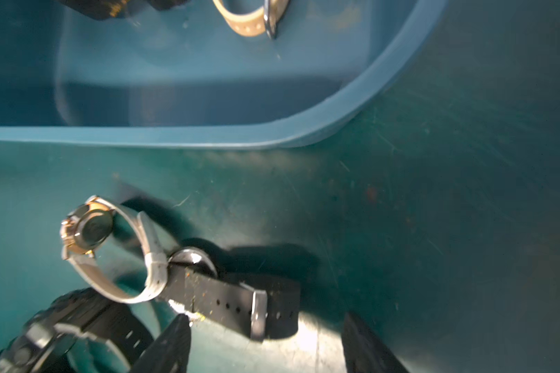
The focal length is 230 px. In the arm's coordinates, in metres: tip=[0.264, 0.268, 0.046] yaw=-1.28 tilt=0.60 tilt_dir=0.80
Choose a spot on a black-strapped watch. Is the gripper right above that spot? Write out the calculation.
Black-strapped watch: at (230, 302)
Going straight down, the gripper lands at: (266, 326)
Gap right in the picture: about -0.019 m
Gap up in the picture: about 0.007 m
Picture right, in the arm's axes = (cos(yaw), sin(yaw)) = (cos(-1.28), sin(-1.28)) = (0.287, -0.958)
Picture up, in the arm's axes = (-sin(yaw), cos(yaw)) = (0.958, 0.287)
Move = gap right * picture right + gap up * picture up = -0.019 * (0.287, -0.958) + 0.007 * (0.958, 0.287) = (0.001, 0.020) m
Goal = tip + move = (0.264, 0.268) + (0.001, 0.020) = (0.265, 0.288) m
Distance to move = sqrt(0.001^2 + 0.020^2) = 0.02002 m
Lined up (within 0.02 m)? 0.02002 >= 0.02, so no
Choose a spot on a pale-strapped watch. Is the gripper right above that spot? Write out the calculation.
Pale-strapped watch: at (115, 252)
Going straight down, the gripper lands at: (266, 326)
Gap right in the picture: about -0.120 m
Gap up in the picture: about 0.019 m
Picture right, in the arm's axes = (cos(yaw), sin(yaw)) = (cos(-1.28), sin(-1.28)) = (0.287, -0.958)
Picture up, in the arm's axes = (-sin(yaw), cos(yaw)) = (0.958, 0.287)
Move = gap right * picture right + gap up * picture up = -0.120 * (0.287, -0.958) + 0.019 * (0.958, 0.287) = (-0.016, 0.120) m
Goal = tip + move = (0.264, 0.268) + (-0.016, 0.120) = (0.248, 0.388) m
Distance to move = sqrt((-0.016)^2 + 0.120^2) = 0.121 m
Lined up (within 0.02 m)? 0.121 >= 0.02, so no
